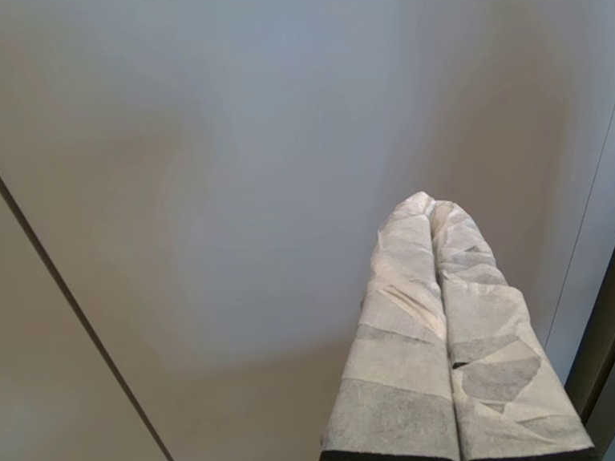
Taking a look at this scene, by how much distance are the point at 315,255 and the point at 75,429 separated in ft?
0.846

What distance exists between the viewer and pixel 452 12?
340mm

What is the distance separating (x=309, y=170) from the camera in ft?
1.256

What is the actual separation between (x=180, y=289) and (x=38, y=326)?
9.8 centimetres

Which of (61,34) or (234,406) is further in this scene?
(234,406)

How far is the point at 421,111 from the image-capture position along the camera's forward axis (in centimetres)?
37.9

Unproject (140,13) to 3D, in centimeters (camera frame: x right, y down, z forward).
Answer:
(-8.6, -11.5, 29.4)

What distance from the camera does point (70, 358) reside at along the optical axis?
0.427 m

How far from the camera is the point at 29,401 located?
0.441 m

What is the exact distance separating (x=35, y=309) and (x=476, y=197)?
1.155 ft

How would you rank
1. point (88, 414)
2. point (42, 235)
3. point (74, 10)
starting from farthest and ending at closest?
point (88, 414) → point (42, 235) → point (74, 10)

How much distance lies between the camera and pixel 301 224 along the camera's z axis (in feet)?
1.352

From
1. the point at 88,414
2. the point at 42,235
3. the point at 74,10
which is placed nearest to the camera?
the point at 74,10

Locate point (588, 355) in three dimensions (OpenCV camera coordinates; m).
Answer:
(0.423, 0.188, 0.730)

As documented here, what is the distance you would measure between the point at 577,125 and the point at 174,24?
0.339 meters

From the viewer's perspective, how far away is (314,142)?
370 millimetres

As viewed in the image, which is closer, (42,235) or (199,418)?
(42,235)

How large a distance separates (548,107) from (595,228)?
200 millimetres

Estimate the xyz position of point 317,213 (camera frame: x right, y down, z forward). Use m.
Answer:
(0.009, -0.013, 0.410)

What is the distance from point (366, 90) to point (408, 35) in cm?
4.5

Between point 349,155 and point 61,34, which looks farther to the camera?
point 349,155

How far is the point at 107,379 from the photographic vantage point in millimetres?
454

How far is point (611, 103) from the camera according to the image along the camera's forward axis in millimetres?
433
